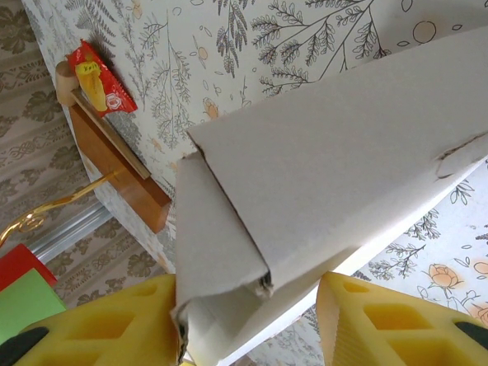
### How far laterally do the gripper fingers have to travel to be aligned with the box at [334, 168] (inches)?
Just about 0.8 inches to the right.

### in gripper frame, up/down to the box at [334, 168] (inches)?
1.5 inches up.

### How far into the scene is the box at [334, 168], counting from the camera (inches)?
The depth is 3.0 inches.

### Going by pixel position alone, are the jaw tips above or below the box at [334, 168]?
In the photo, the jaw tips are below the box at [334, 168].

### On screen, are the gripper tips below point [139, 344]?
No.

